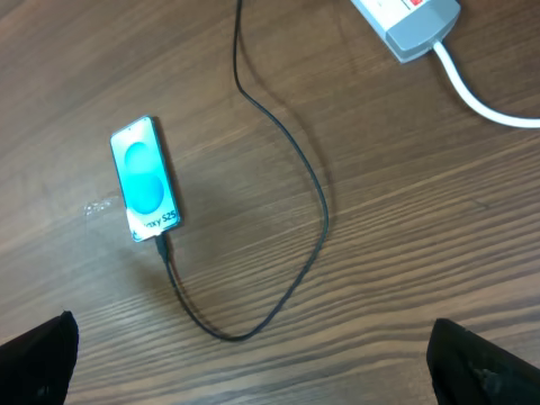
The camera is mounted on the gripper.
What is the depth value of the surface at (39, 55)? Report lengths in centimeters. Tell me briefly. Measured from the camera, the surface at (39, 55) is 54.1 cm away.
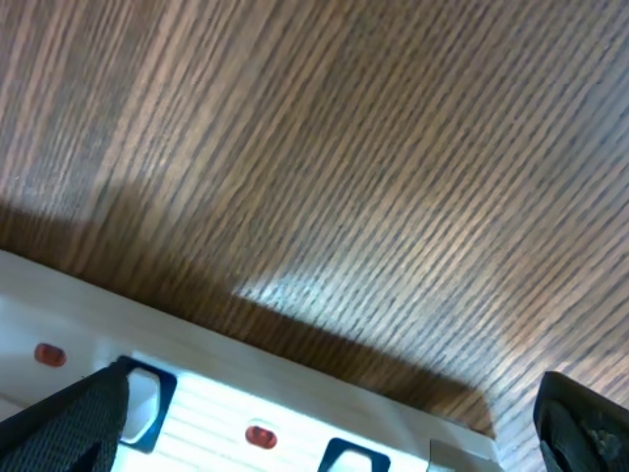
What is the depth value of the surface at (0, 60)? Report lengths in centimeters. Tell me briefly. Measured from the camera, the surface at (0, 60) is 10.3 cm away.
